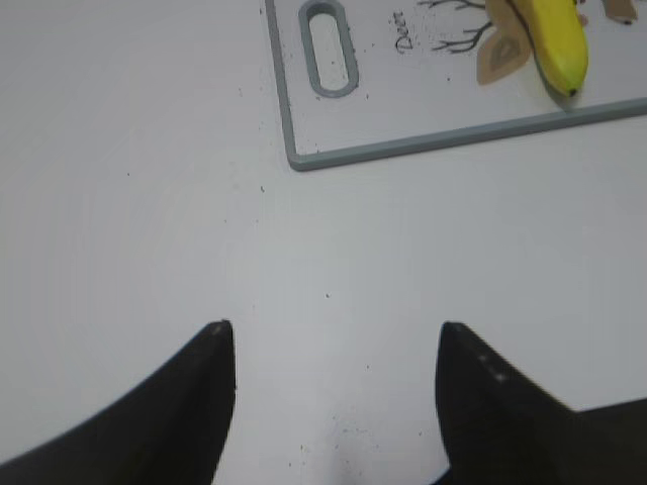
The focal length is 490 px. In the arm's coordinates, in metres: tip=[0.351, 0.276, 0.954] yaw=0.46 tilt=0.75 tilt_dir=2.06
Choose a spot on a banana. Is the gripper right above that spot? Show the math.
Banana: pixel (556, 30)
Going straight down, the gripper lands at: (338, 405)
Gap right in the picture ≈ 0.164 m
Gap up in the picture ≈ 0.265 m
Picture right, in the arm's axes = (cos(yaw), sin(yaw)) = (cos(0.46), sin(0.46)) = (0.896, 0.444)
Picture up, in the arm's axes = (-sin(yaw), cos(yaw)) = (-0.444, 0.896)
Move = gap right × picture right + gap up × picture up = 0.164 × (0.896, 0.444) + 0.265 × (-0.444, 0.896) = (0.029, 0.310) m
New position = tip + move = (0.351, 0.276) + (0.029, 0.310) = (0.380, 0.586) m
Length of the move = √(0.029² + 0.310²) = 0.311 m
Lined up (within 0.02 m)? 0.311 ≥ 0.02, so no
